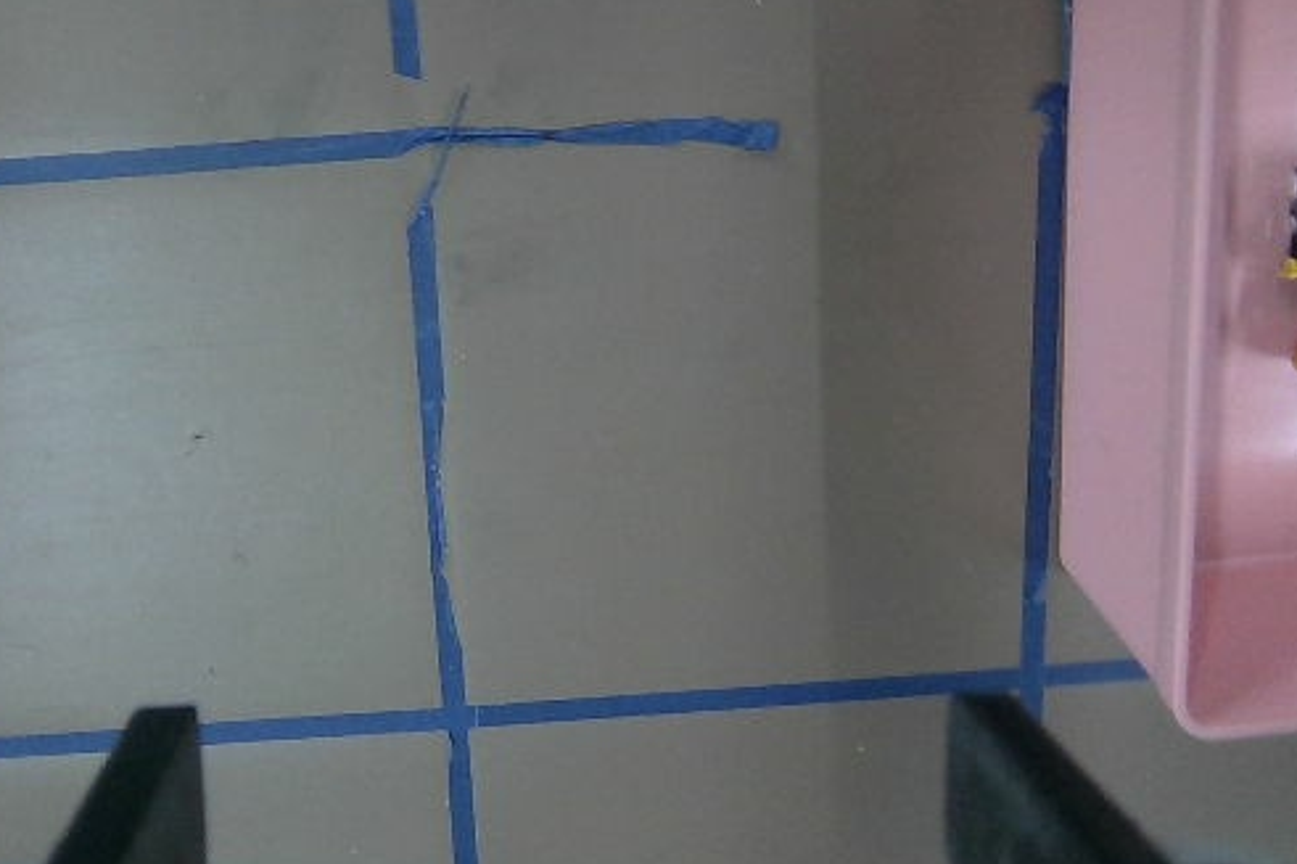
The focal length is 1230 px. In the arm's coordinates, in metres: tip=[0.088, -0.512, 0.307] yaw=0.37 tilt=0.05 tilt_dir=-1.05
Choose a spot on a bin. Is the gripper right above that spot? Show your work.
Bin: at (1158, 310)
Going straight down, the gripper lands at: (506, 310)
Offset right in the picture: about 0.204 m
Offset up in the picture: about 0.010 m
Picture right, in the arm's axes = (cos(yaw), sin(yaw)) = (cos(0.37), sin(0.37)) = (0.932, 0.362)
Picture up, in the arm's axes = (-sin(yaw), cos(yaw)) = (-0.362, 0.932)
Move = offset right * picture right + offset up * picture up = 0.204 * (0.932, 0.362) + 0.010 * (-0.362, 0.932) = (0.187, 0.083) m
New position = tip + move = (0.088, -0.512) + (0.187, 0.083) = (0.275, -0.429) m
Length of the move = sqrt(0.187^2 + 0.083^2) = 0.205 m
Lined up (within 0.02 m)? 0.205 >= 0.02, so no
